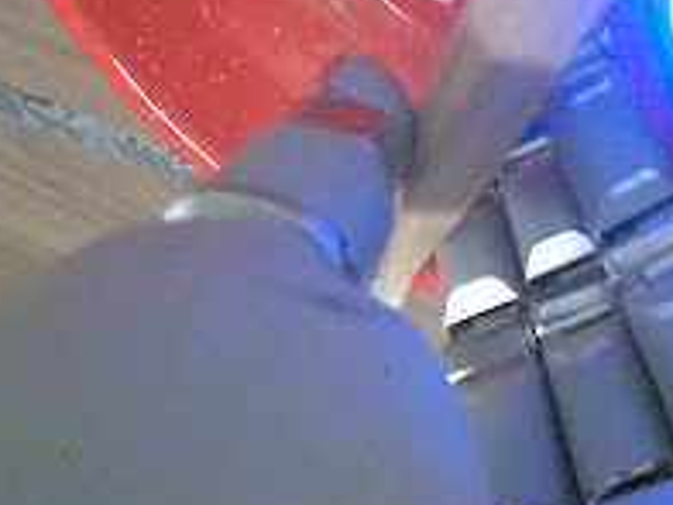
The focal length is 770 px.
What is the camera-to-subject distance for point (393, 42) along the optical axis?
21.5 cm

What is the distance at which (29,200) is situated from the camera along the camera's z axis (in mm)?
416

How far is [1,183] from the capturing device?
0.416 m

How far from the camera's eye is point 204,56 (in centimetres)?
21.5

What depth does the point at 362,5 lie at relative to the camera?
216 mm
